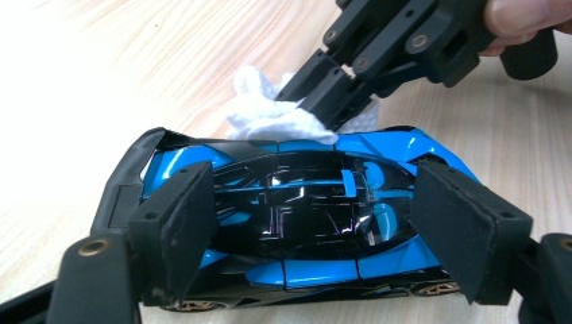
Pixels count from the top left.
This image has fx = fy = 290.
Pixel (480, 85) sits 18.1 centimeters from the camera.
Relative to the camera, pixel (470, 16) sits at a depth of 9.4 centimeters.
The camera's distance to the blue toy car near (304, 223) comes out to 9.0 centimeters.
